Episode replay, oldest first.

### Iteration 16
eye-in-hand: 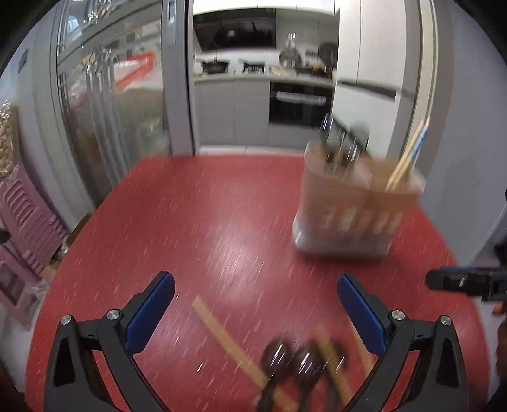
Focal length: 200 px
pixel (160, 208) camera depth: 13.4 in
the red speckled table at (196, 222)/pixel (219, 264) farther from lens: the red speckled table at (196, 222)
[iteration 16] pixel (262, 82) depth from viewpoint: 58.4 in

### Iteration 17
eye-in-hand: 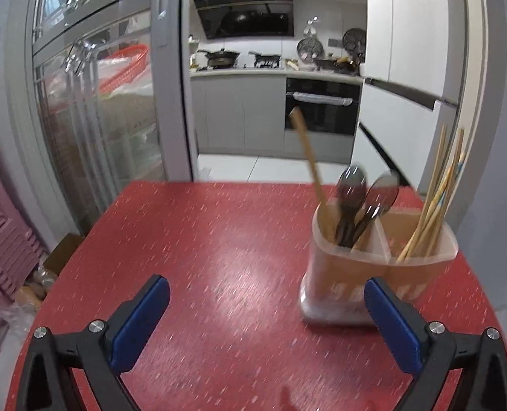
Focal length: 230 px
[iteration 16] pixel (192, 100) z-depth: 18.1 in
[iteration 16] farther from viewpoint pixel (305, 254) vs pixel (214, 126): pixel (214, 126)
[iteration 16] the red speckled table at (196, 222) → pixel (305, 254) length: 7.1 in
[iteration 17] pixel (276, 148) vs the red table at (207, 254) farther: pixel (276, 148)
